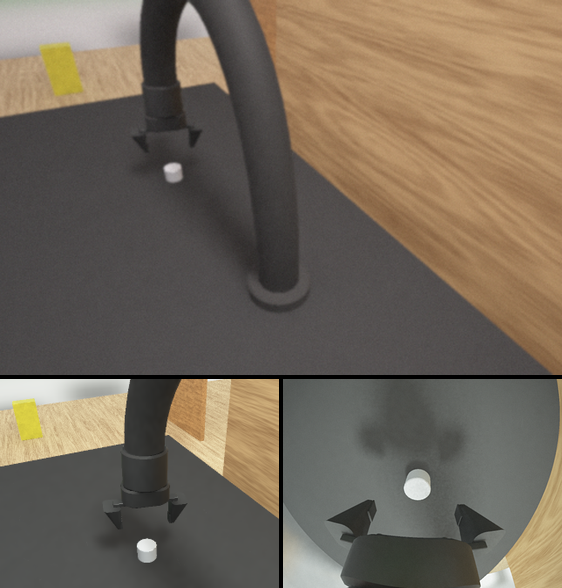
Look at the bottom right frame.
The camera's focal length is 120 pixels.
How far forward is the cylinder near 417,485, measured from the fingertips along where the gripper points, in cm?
3.9 cm.
